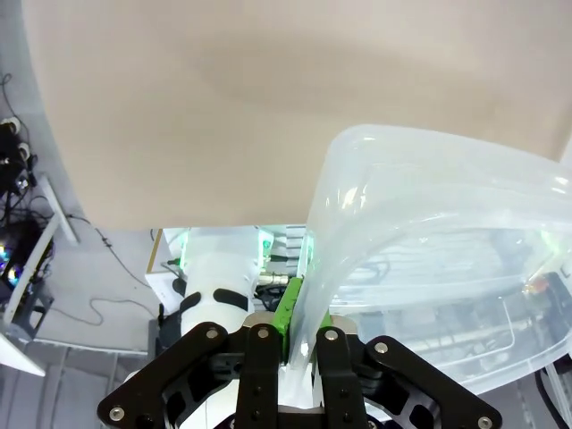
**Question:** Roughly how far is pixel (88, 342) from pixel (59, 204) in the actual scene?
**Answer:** 6.0 feet.

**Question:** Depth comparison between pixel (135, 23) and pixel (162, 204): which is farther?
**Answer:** Pixel (162, 204).

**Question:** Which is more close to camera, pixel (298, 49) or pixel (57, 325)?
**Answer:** Pixel (298, 49).

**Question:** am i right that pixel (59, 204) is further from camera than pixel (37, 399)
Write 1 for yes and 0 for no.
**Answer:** 0

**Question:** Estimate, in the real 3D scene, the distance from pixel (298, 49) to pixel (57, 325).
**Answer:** 10.4 feet.

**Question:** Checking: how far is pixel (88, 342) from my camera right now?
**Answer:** 8.4 feet.

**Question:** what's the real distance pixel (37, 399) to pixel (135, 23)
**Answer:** 12.2 feet.

